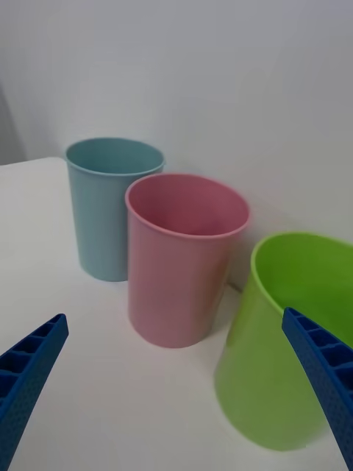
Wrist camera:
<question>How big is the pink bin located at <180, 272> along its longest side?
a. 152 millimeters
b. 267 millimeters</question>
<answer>b</answer>
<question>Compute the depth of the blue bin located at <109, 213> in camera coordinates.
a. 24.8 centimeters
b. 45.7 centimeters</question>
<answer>b</answer>
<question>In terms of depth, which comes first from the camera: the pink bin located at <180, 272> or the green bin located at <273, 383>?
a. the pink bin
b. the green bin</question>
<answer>b</answer>
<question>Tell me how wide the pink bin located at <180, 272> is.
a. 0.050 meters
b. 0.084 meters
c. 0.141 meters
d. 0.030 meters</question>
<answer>c</answer>
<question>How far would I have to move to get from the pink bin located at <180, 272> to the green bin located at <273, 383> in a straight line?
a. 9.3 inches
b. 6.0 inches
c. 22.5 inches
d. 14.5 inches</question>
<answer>b</answer>
